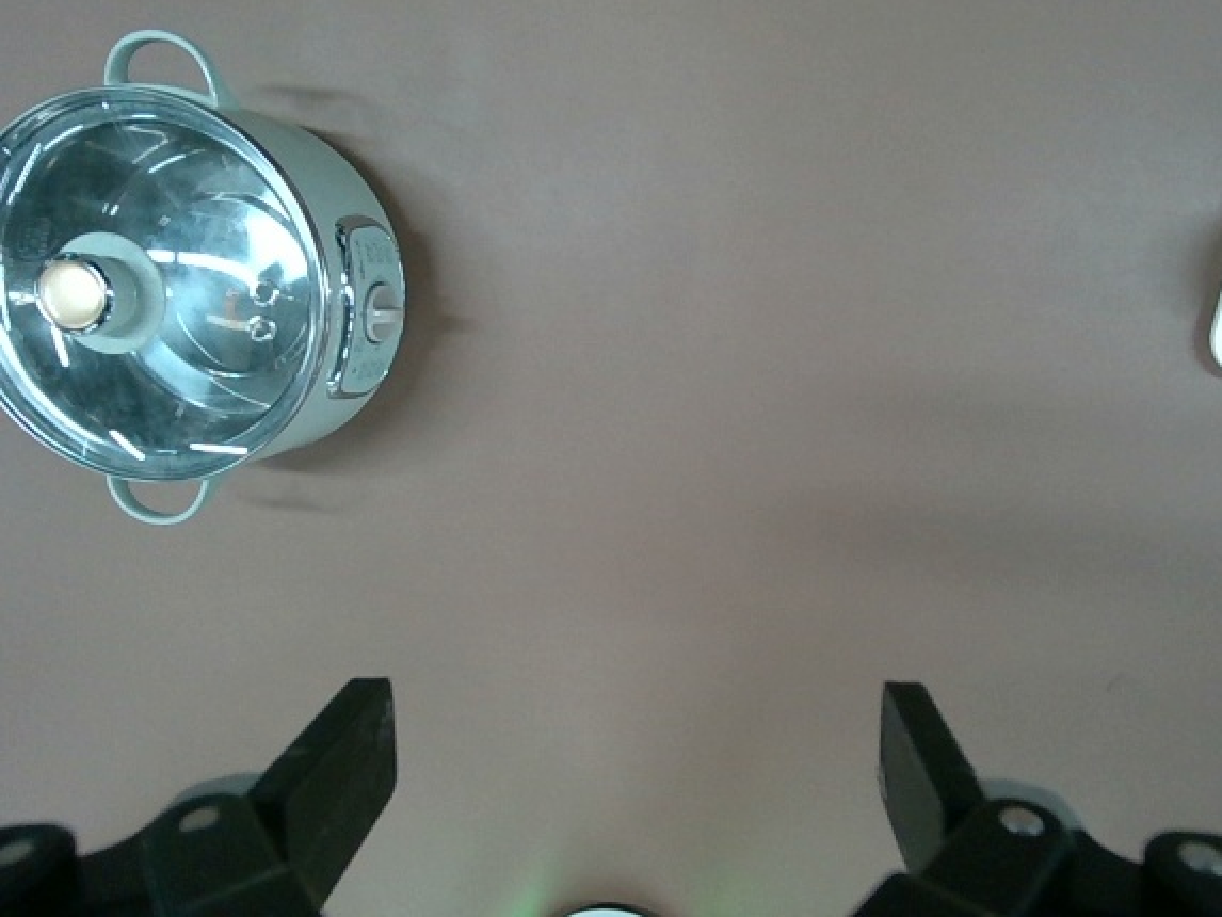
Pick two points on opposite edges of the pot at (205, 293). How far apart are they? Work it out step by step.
True span: about 26.1 cm
Edges: (42, 442), (297, 128)
Apparent span = sqrt((297 - 42)^2 + (442 - 128)^2) = 405 px
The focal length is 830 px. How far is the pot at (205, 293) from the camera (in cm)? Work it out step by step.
Depth = focal length * true span / apparent span = 830 * 26.1 / 405 = 53.5 cm
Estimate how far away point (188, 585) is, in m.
0.68
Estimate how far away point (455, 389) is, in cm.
64.2
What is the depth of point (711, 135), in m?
0.60
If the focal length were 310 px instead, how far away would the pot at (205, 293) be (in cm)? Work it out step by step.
Depth = focal length * true span / apparent span = 310 * 26.1 / 405 = 20.0 cm
